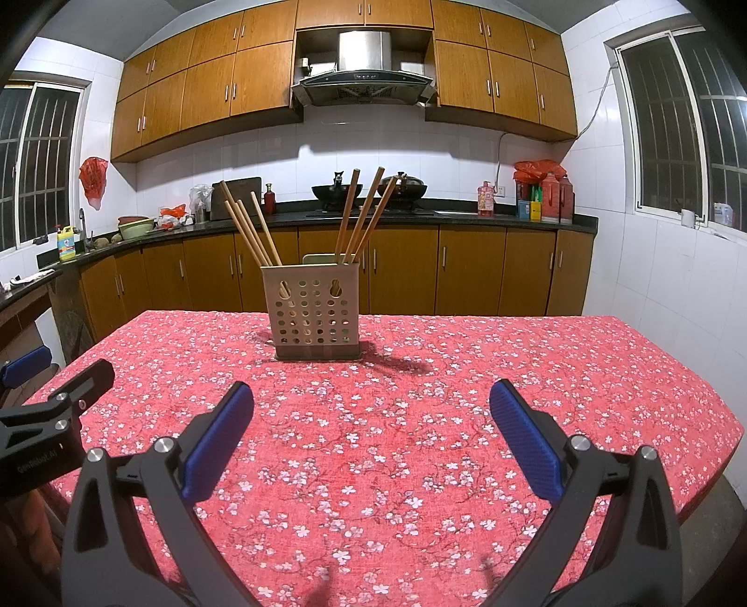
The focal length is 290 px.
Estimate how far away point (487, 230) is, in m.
1.49
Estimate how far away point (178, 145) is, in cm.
163.8
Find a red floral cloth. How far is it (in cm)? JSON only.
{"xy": [372, 475], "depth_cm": 22.4}
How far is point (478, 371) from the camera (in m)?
0.38
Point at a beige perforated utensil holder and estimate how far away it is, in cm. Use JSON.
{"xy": [312, 300], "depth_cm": 37.8}
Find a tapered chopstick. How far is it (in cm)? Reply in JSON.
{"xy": [362, 245], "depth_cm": 35.9}
